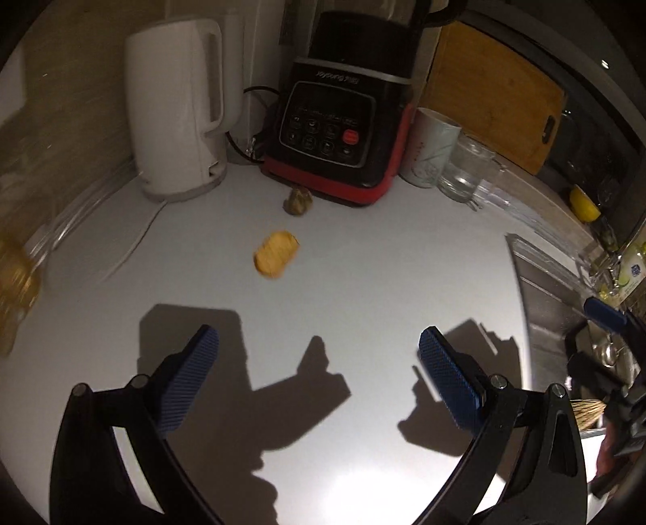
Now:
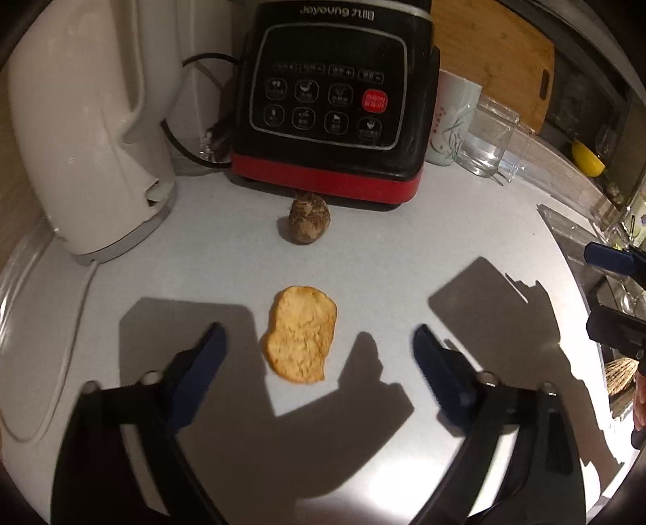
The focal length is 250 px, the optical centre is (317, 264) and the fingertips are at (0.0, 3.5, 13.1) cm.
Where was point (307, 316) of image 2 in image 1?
[282, 246]
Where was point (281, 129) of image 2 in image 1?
[295, 146]
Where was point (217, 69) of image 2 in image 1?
[265, 96]
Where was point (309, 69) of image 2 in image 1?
[315, 113]
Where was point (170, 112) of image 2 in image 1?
[234, 126]
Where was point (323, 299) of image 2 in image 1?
[293, 240]
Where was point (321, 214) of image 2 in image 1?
[305, 199]
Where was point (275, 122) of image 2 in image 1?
[292, 141]
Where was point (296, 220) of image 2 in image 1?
[291, 201]
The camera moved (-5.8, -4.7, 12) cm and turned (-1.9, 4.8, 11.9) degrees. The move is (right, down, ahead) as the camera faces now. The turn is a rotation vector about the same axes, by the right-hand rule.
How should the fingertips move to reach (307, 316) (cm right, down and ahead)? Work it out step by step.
In image 1: (282, 246)
Lens distortion: small
With the camera's turn undone = (282, 246) rotated by (1.9, -4.8, -11.9) degrees = (256, 247)
Parallax in y = 247 − 316 = -69 px
Pixels from centre = 247 − 264 = -17 px
Depth = (focal length × move down − pixels from centre × move ahead) / parallax = (250 × (-4.7) − (-17) × 12) / (-69) = (-1175 − (-204)) / (-69) = -971 / (-69) = 14.1 cm
Right of the camera = (x − centre x) × depth / focal length = (307 − 317) × 14.1 / 250 = -0.6 cm
Down from the camera = (y − centre y) × depth / focal length = (316 − 264) × 14.1 / 250 = 2.9 cm
From the fingertips = (right, down, depth) − fingertips = (-0.6, 2.9, 14.1) − (0.0, 3.5, 13.1) = (-0.6, -0.6, 1.0) cm
Between the fingers? maybe
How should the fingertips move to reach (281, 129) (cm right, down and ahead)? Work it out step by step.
In image 1: (295, 146)
Lens distortion: large, but it has little effect on this depth
With the camera's turn undone = (295, 146) rotated by (1.9, -4.8, -11.9) degrees = (248, 143)
Parallax in x = 248 − 281 = -33 px
Pixels from centre = 248 − 317 = -69 px
Depth = (focal length × move right − pixels from centre × move ahead) / parallax = (250 × (-5.8) − (-69) × 12) / (-33) = (-1450 − (-828)) / (-33) = -622 / (-33) = 18.8 cm
Right of the camera ≈ -3.1 cm
Down from the camera ≈ -11.4 cm
From the fingertips = (right, down, depth) − fingertips = (-3.1, -11.4, 18.8) − (0.0, 3.5, 13.1) = (-3.1, -14.9, 5.7) cm
Between the fingers? no
